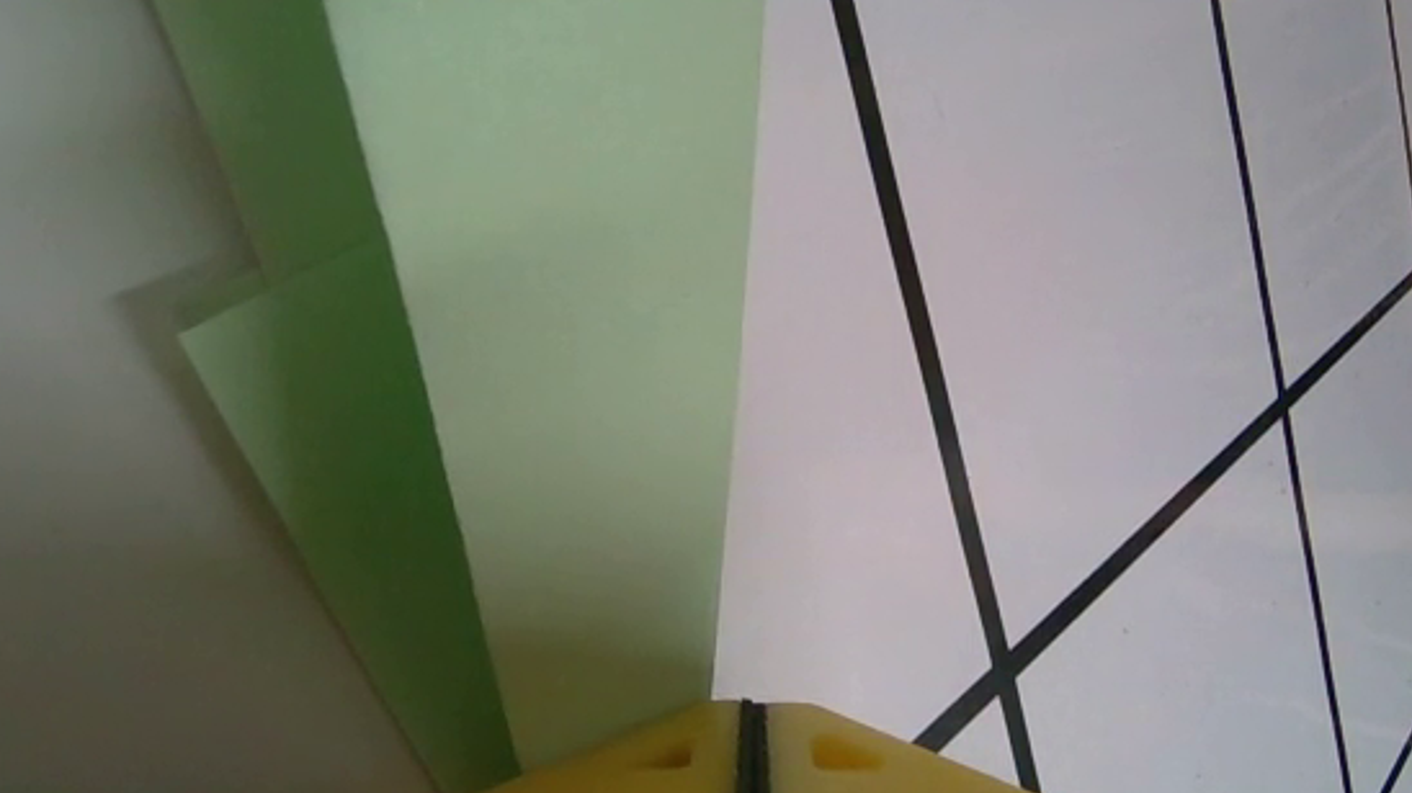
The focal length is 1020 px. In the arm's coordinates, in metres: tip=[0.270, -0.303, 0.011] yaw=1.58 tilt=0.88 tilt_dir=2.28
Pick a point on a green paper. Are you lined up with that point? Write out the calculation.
Green paper: pixel (562, 271)
Going straight down, the gripper lands at: (707, 735)
Gap right in the image ≈ -0.022 m
Gap up in the image ≈ 0.042 m
Image right, in the arm's axes = (cos(yaw), sin(yaw)) = (cos(1.58), sin(1.58)) = (-0.009, 1.000)
Image up, in the arm's axes = (-sin(yaw), cos(yaw)) = (-1.000, -0.009)
Move = gap right × image right + gap up × image up = -0.022 × (-0.009, 1.000) + 0.042 × (-1.000, -0.009) = (-0.042, -0.022) m
Target = tip + move = (0.270, -0.303) + (-0.042, -0.022) = (0.228, -0.325) m
Length of the move = √((-0.042)² + (-0.022)²) = 0.047 m
Lined up (within 0.02 m)? 0.047 ≥ 0.02, so no
